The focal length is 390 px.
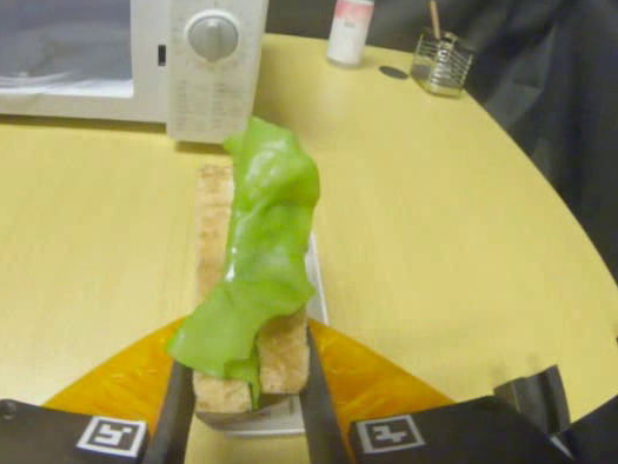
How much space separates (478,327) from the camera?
28.4 centimetres

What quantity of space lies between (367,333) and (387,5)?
0.70 metres

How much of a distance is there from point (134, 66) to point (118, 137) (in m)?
0.09

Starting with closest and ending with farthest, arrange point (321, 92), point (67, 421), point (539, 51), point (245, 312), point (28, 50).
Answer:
point (67, 421), point (245, 312), point (28, 50), point (321, 92), point (539, 51)

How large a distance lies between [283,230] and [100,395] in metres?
0.08

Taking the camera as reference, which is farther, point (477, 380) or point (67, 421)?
point (477, 380)

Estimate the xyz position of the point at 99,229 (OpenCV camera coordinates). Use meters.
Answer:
(-0.164, 0.003, 0.267)

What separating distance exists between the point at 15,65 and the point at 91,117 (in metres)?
0.13

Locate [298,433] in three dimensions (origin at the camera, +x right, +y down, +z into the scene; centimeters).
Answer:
(0.0, 13.7, 19.4)

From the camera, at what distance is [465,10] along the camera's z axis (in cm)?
63.4

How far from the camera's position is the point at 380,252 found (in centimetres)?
32.0

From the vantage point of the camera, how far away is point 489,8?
63.1 cm

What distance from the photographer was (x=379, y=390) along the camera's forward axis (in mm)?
102

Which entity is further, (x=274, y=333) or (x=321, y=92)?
(x=321, y=92)

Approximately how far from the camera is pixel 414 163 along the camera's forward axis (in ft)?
1.40

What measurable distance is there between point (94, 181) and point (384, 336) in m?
0.28

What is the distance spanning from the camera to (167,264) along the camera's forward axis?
0.867ft

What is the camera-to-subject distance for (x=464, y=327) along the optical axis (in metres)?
0.28

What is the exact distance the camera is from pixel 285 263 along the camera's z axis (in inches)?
4.67

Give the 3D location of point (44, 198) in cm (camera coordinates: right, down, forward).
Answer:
(-22.8, -2.4, 26.9)

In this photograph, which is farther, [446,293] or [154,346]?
[446,293]

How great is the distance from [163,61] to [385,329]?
325 millimetres

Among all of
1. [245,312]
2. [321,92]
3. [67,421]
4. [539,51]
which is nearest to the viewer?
[67,421]
